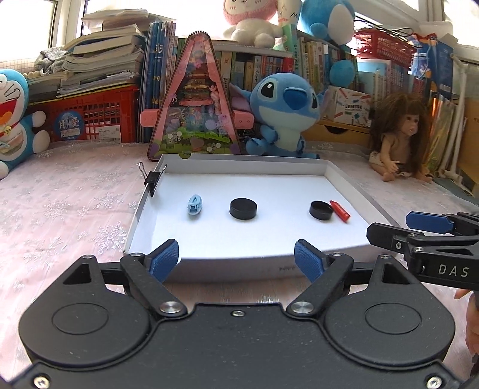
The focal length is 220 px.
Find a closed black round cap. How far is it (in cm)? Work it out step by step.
Location: (243, 208)
Opposite edges: (230, 207), (256, 210)
Apparent size = √((256 - 230)² + (210 - 207)²) = 26 px
True size ≈ 3.3 cm
Depth = focal length × true size / apparent size = 220 × 3.3 / 26 = 27.9 cm
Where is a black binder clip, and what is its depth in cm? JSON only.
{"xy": [151, 181], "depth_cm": 26.2}
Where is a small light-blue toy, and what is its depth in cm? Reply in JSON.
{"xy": [195, 205], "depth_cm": 26.2}
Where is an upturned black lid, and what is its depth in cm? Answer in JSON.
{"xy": [321, 210], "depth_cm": 28.6}
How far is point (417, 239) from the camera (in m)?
0.111
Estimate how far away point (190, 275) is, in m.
0.171
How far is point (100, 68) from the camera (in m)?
0.370
